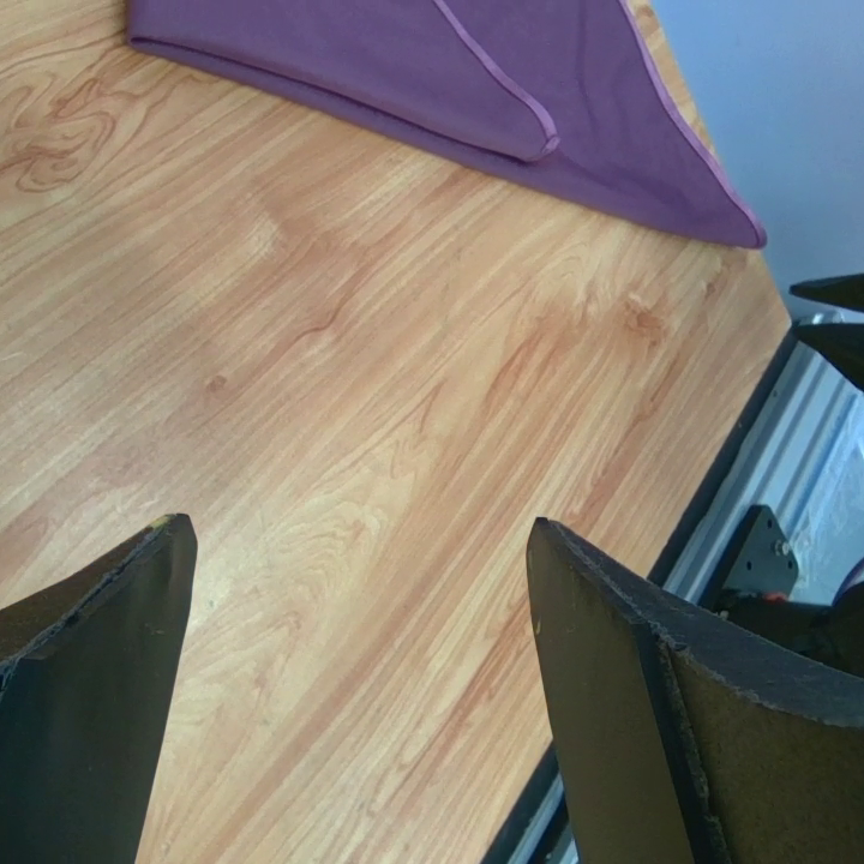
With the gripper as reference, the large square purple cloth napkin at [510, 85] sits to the right.
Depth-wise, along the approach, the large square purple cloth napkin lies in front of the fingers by 0.32 m.
